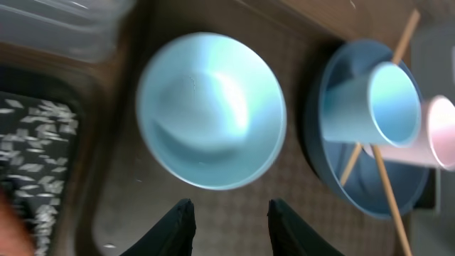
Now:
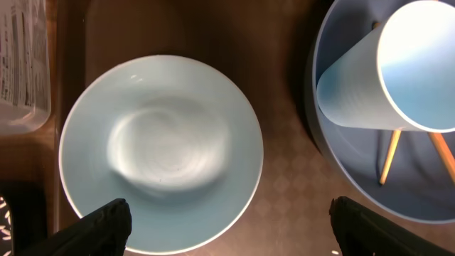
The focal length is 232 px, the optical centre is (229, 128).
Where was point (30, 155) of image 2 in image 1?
[86, 83]
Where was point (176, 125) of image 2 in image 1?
[211, 100]
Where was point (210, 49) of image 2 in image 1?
hidden
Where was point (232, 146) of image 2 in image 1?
[251, 128]
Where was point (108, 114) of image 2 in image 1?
[170, 71]
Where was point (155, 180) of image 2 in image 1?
[184, 137]
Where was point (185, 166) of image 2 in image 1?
[210, 133]
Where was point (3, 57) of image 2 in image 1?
out of view
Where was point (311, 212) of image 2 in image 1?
[288, 198]
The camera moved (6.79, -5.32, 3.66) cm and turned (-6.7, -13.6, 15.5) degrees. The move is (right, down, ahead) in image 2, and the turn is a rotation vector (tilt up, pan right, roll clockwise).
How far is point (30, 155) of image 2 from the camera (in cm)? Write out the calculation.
In image 1: (86, 83)
Lens distortion: small
Corrected for the turn = (86, 83) rotated by (6.7, 13.6, -15.5) degrees = (142, 91)
Disparity in x = 142 - 30 = 112 px
Pixels from centre = 142 - 229 = -87 px
Depth = (focal length * move right - pixels from centre * move ahead) / disparity = (232 * 6.79 - (-87) * 3.66) / 112 = (1575.28 - (-318.42)) / 112 = 1893.7 / 112 = 16.9 cm
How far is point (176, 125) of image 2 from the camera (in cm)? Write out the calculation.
In image 1: (211, 100)
Lens distortion: small
Corrected for the turn = (211, 100) rotated by (6.7, 13.6, -15.5) degrees = (255, 70)
Disparity in x = 255 - 176 = 79 px
Pixels from centre = 255 - 229 = 26 px
Depth = (focal length * move right - pixels from centre * move ahead) / disparity = (232 * 6.79 - 26 * 3.66) / 79 = (1575.28 - 95.16) / 79 = 1480.12 / 79 = 18.7 cm
